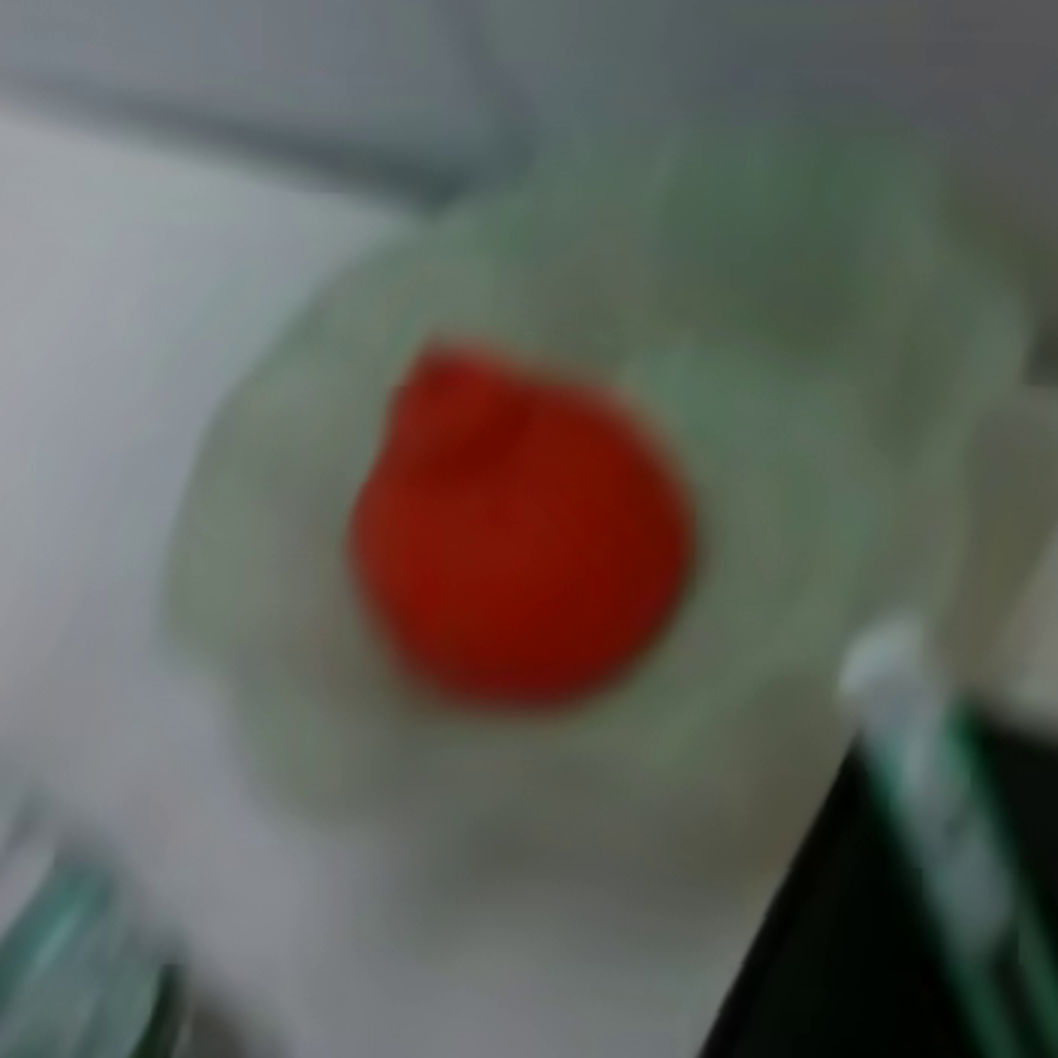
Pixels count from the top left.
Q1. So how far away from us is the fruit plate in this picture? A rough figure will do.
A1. about 0.47 meters

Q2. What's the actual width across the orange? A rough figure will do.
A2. about 0.08 meters

